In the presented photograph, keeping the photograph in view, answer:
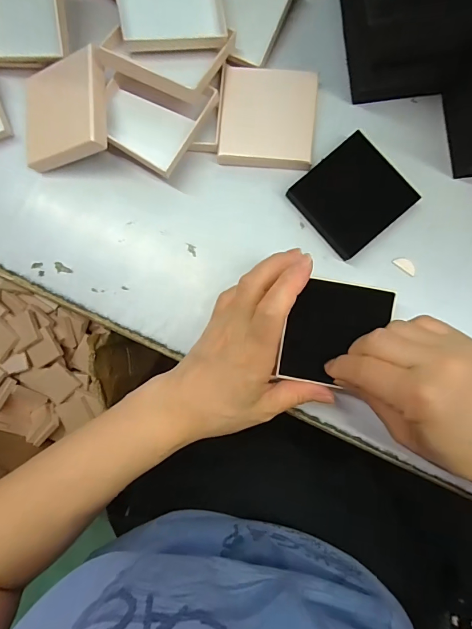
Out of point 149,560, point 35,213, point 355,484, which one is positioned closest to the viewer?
point 149,560

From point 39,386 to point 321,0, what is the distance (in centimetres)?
94.9

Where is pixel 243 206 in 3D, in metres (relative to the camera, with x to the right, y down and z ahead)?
(0.007, -0.088, 0.307)

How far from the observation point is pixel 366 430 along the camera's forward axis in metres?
0.293

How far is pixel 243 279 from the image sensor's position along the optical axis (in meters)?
0.246

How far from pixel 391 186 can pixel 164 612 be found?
0.299 meters

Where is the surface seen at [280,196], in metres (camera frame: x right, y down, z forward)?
(0.036, -0.095, 0.304)

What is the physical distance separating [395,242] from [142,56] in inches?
9.50

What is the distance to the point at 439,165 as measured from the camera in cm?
30.1

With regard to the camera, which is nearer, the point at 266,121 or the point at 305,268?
the point at 305,268

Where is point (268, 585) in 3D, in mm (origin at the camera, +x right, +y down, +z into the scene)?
(18, 145, 205)

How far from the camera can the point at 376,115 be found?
306 millimetres

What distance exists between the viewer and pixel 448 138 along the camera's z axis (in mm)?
297

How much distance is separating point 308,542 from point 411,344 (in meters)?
0.161

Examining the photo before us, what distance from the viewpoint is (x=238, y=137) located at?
300 millimetres

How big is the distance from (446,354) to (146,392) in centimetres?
18.8

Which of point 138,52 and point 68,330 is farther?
point 68,330

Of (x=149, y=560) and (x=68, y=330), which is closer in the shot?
(x=149, y=560)

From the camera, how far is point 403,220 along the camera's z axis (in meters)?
0.295

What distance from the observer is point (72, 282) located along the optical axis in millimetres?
314

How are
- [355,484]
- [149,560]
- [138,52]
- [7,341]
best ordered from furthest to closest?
[7,341] > [355,484] > [138,52] > [149,560]

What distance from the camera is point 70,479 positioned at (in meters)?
0.243

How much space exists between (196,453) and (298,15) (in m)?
0.396
